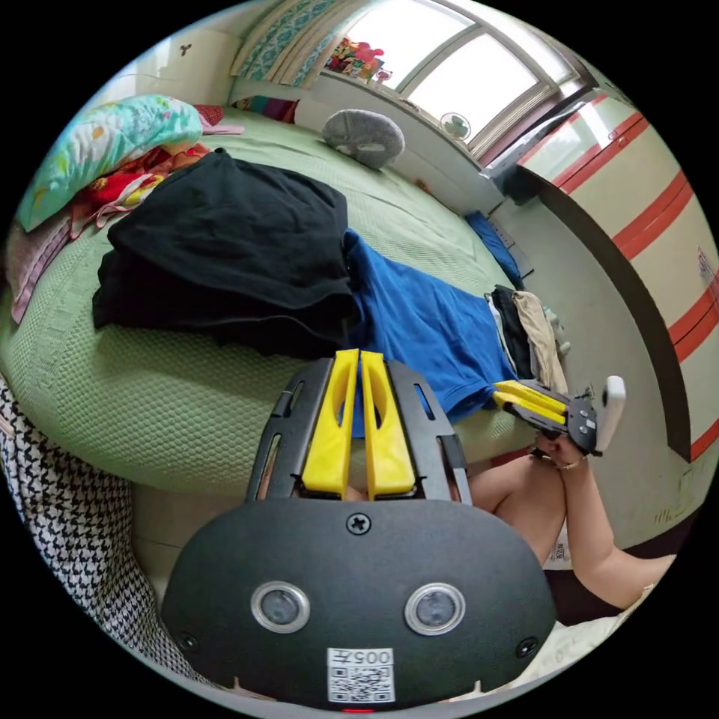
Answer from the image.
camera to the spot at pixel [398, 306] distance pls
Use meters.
0.389
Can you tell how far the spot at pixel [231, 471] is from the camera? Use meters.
0.212
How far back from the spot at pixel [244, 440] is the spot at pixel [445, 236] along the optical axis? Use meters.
0.706
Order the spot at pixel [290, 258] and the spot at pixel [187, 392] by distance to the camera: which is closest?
spot at pixel [187, 392]
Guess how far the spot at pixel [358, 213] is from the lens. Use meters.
0.521
